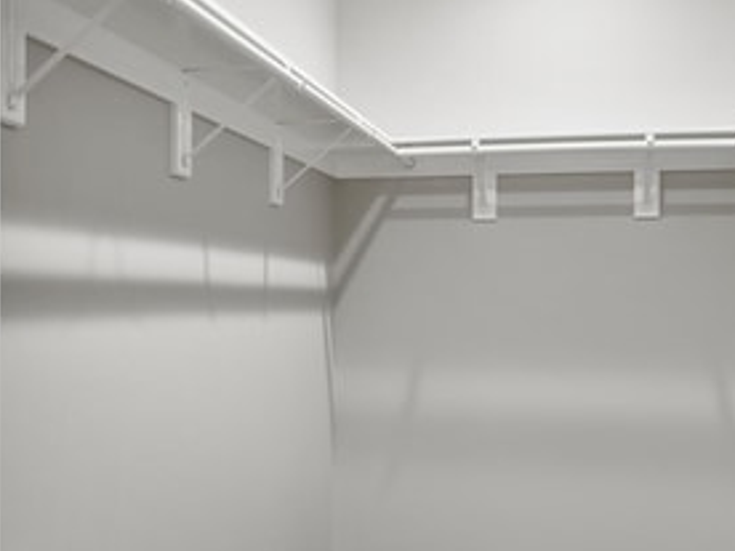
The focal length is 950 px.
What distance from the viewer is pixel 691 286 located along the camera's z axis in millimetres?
3263

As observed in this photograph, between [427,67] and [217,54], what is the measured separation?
1.51 metres

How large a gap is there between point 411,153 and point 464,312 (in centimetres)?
63

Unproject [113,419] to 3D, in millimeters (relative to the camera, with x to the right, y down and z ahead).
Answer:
(-507, 290, 1885)

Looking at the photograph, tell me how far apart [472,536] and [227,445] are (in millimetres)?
1280

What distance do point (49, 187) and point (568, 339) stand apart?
6.95 feet

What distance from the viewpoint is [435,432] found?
3.43m

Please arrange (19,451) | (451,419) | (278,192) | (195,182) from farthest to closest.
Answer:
(451,419), (278,192), (195,182), (19,451)

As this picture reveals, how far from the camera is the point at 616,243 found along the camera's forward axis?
3.33 meters

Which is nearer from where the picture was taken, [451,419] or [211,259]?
[211,259]

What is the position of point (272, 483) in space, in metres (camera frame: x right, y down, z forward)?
(-0.29, 0.63, 2.84)

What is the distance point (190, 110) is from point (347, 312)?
1428 millimetres

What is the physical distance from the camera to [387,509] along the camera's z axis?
11.3 feet

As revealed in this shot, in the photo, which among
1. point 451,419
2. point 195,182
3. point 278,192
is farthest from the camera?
point 451,419

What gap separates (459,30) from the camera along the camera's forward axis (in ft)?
11.4

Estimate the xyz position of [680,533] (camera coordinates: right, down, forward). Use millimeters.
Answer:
(1081, 896, 3233)

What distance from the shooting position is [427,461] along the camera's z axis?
3436 mm

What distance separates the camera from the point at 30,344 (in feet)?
5.29

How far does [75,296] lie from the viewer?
1.75 metres

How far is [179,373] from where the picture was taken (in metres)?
2.19

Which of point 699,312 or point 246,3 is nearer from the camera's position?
point 246,3

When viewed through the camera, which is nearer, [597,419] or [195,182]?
[195,182]

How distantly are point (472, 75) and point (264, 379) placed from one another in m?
1.40
